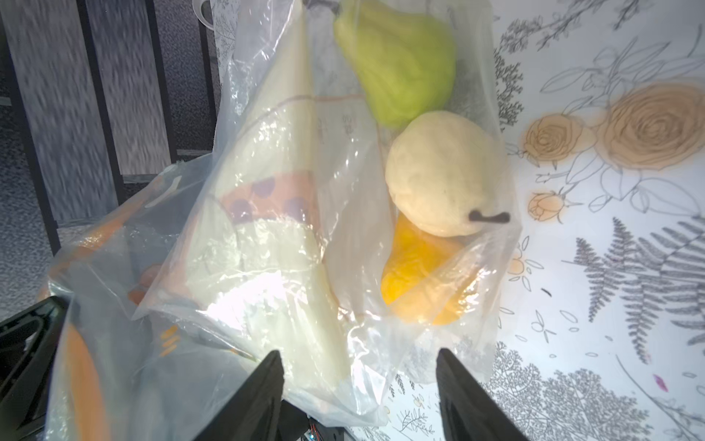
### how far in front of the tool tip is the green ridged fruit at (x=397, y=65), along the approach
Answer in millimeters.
112mm

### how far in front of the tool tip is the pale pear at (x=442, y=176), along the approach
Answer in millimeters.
66mm

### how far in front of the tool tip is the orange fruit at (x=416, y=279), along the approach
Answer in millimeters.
61mm

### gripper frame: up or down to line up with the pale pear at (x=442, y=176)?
up

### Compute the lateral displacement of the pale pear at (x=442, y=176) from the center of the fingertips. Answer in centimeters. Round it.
right by 4cm

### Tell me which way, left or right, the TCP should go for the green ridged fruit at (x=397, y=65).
right

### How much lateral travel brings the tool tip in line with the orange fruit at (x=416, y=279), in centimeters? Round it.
right by 4cm

